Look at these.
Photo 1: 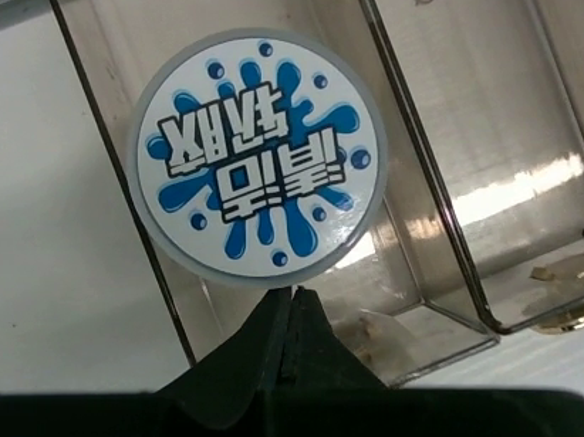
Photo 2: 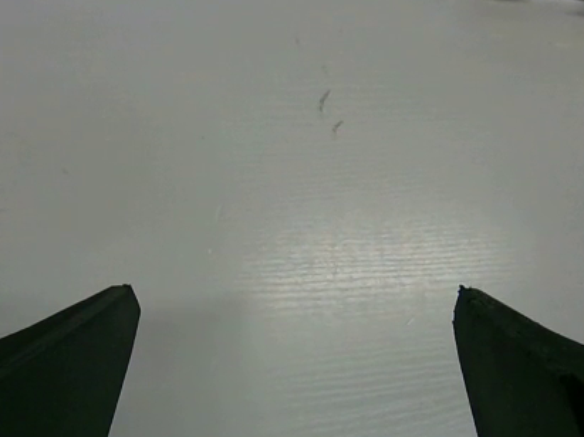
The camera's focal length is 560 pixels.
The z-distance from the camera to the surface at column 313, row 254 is 30.9 centimeters.
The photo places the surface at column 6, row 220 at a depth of 27.5 centimeters.
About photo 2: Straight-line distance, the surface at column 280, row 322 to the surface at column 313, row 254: 4.1 centimeters.
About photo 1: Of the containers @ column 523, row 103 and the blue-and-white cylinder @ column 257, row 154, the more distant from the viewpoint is the containers.
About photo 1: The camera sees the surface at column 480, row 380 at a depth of 20.8 centimeters.
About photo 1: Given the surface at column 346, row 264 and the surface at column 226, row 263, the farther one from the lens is the surface at column 346, row 264.
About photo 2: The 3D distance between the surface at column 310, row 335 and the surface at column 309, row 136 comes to 11.1 centimeters.
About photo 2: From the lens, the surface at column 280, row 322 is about 29.9 centimeters away.
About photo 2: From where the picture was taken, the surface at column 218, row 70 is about 31.0 centimeters away.
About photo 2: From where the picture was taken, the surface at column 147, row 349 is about 28.2 centimeters away.
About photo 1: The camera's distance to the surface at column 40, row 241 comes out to 20.5 centimeters.
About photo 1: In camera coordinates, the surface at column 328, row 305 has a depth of 20.5 centimeters.
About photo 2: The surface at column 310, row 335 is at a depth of 30.2 centimeters.
